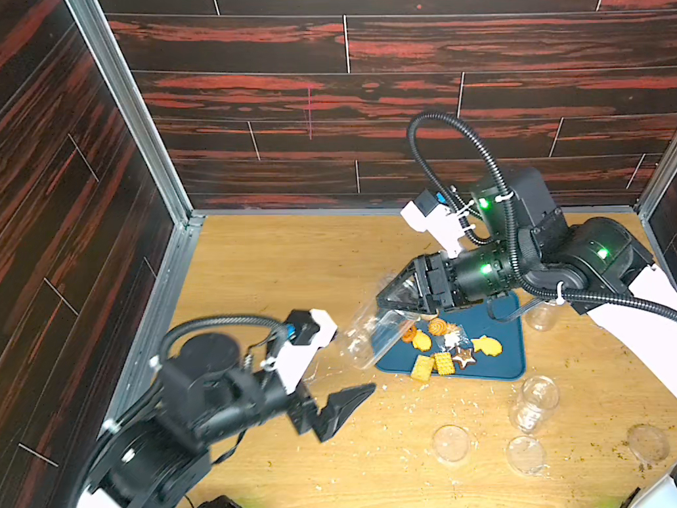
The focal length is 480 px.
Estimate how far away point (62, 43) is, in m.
0.820
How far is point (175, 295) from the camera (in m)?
1.082
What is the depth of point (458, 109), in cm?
101.9
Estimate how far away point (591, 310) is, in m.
0.447
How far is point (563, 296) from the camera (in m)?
0.441
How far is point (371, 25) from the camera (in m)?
0.874
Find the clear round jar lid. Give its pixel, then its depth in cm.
(653, 449), 85.6 cm
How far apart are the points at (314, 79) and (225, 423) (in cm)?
70.1
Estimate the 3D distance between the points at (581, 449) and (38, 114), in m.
1.064
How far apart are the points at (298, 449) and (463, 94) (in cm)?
75.8
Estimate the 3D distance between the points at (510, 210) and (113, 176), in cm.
85.1
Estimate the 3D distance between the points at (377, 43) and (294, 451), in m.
0.762
